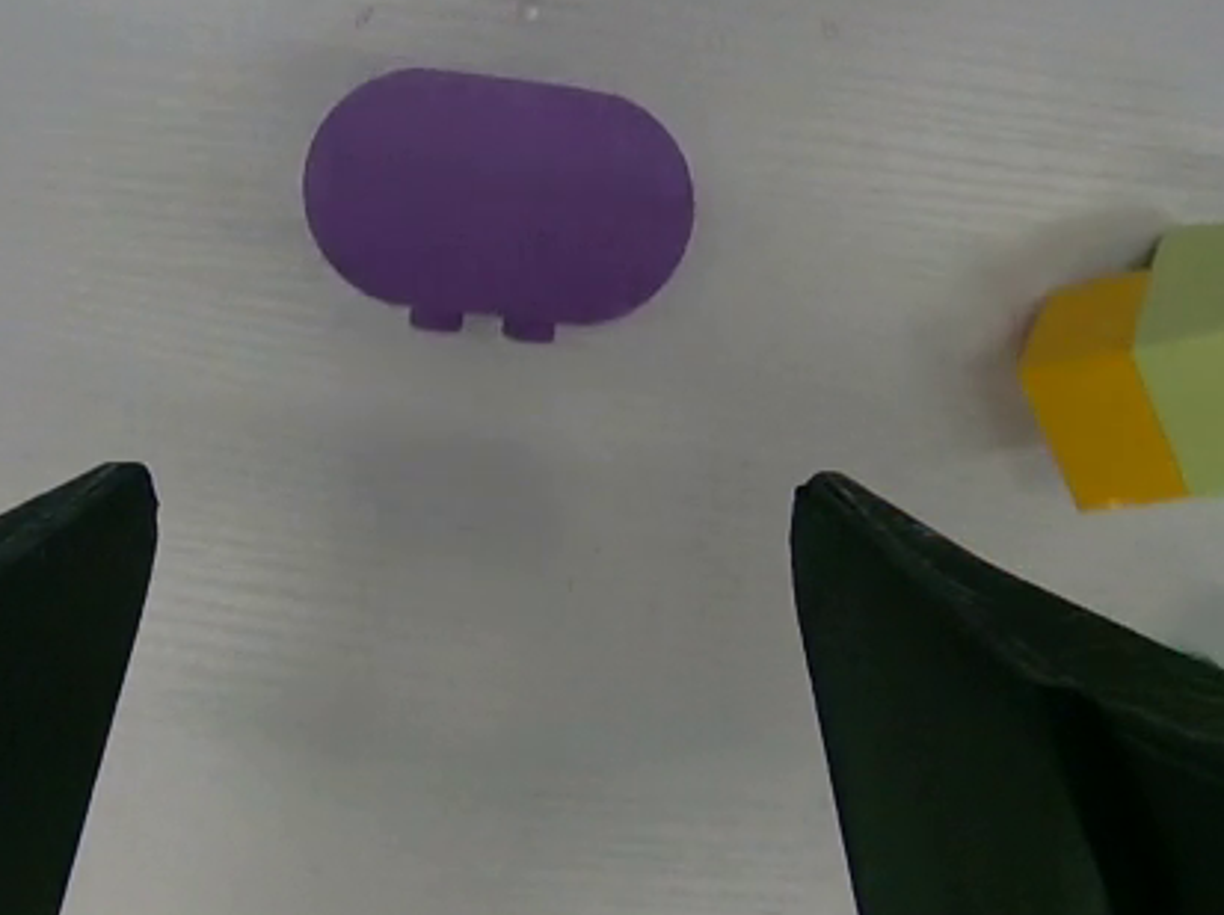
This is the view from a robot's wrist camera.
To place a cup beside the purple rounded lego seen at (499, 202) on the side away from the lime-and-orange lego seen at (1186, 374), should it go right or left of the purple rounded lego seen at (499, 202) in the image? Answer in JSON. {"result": "left"}
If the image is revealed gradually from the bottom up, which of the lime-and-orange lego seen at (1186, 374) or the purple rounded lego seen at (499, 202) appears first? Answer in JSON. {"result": "the lime-and-orange lego"}
